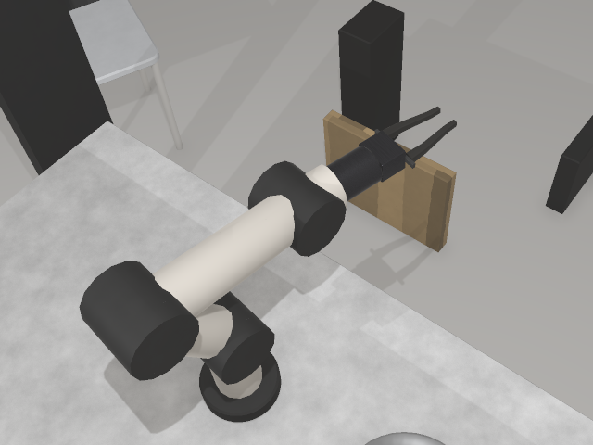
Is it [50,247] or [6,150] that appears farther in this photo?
[6,150]

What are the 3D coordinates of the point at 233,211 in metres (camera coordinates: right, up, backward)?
(-0.129, 0.022, -1.506)

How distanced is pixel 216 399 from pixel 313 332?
21.6 centimetres

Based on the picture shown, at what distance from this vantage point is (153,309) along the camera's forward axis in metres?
0.890

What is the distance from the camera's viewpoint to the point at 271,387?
1229mm

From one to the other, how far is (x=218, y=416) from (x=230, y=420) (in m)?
0.024

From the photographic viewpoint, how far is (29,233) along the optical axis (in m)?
1.516

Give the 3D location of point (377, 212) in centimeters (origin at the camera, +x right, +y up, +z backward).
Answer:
(28.0, 3.4, -252.2)

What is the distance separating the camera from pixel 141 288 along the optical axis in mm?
914

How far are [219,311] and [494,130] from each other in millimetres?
1962

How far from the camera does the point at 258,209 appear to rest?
3.531ft

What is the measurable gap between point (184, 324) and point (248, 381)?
308 mm

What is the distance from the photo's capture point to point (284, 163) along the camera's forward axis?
1151 mm

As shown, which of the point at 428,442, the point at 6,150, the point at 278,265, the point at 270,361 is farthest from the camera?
the point at 6,150

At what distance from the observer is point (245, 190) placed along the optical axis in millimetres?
2675

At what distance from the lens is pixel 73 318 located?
4.536 feet

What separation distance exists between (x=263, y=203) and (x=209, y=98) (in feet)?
6.469

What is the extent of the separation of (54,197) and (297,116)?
4.791 ft

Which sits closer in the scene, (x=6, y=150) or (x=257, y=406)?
(x=257, y=406)

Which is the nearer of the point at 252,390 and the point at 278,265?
the point at 252,390

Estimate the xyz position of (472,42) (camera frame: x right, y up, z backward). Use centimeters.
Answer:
(73.7, 75.7, -306.3)

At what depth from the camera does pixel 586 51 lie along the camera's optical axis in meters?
2.973

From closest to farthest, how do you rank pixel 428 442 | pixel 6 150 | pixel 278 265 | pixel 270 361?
pixel 428 442 → pixel 270 361 → pixel 278 265 → pixel 6 150
